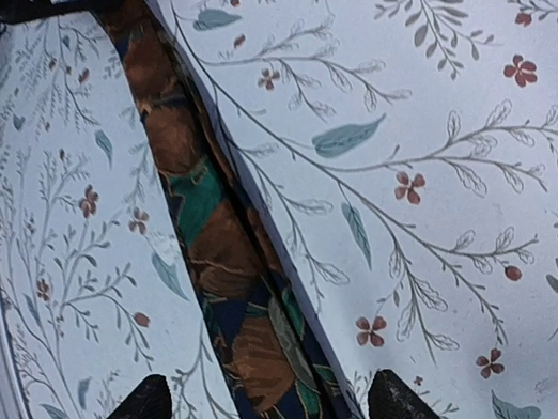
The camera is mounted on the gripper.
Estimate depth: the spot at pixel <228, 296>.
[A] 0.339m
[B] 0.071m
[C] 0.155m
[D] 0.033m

[C]

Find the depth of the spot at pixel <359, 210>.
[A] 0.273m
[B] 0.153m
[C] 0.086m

[B]

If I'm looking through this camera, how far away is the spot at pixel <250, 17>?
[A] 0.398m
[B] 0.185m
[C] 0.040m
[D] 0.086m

[B]

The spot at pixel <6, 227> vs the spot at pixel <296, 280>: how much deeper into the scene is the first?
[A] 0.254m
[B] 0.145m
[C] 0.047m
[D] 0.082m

[D]

